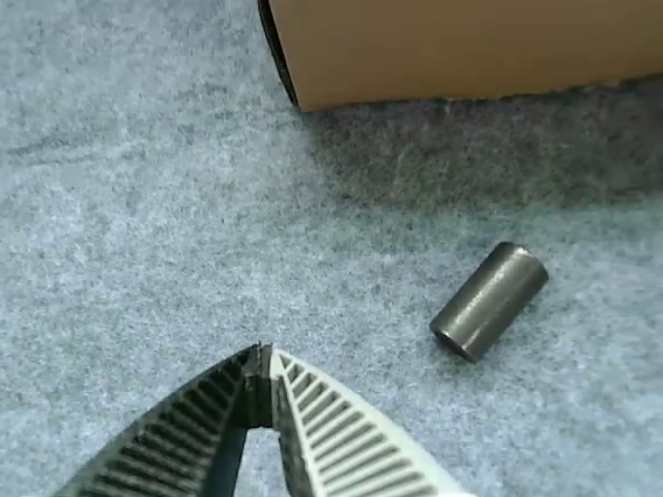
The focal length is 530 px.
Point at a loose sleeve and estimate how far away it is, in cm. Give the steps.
Position in the image: (490, 300)
Endpoints: (449, 348), (531, 253)
Apparent size = √((531 − 449)² + (348 − 253)²) = 125 px
Actual size ≈ 3.5 cm
Depth = focal length × actual size ÷ apparent size = 530 × 3.5 ÷ 125 = 14.8 cm
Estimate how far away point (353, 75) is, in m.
0.148
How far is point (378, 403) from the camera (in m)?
0.164
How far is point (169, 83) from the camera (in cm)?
17.4
